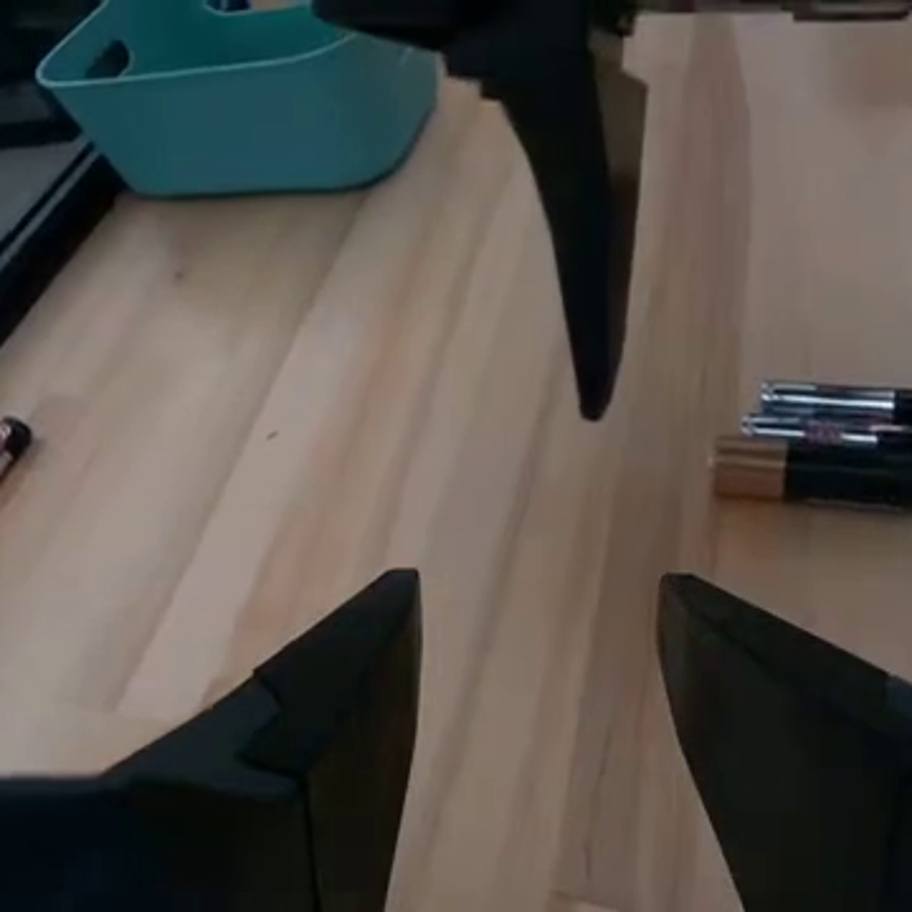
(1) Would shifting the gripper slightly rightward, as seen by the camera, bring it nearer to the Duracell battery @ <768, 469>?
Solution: yes
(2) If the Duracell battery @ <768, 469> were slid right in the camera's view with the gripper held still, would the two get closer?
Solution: no
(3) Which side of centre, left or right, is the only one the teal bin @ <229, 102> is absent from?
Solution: right
